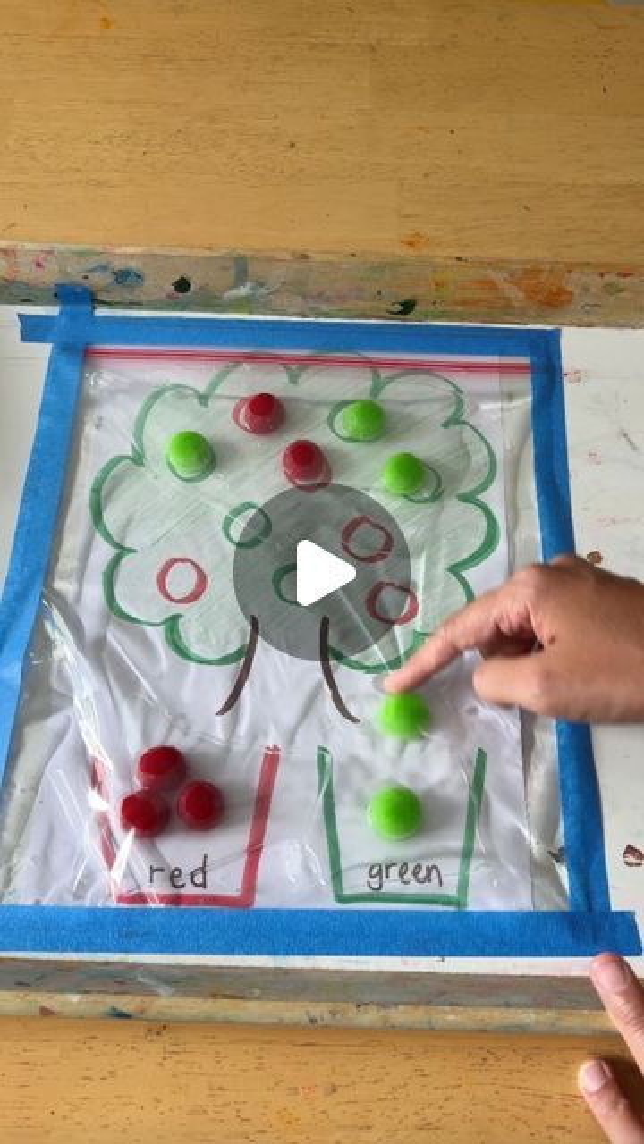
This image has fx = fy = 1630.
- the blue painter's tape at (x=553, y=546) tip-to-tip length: 0.280 metres
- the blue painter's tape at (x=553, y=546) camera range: 0.856 metres
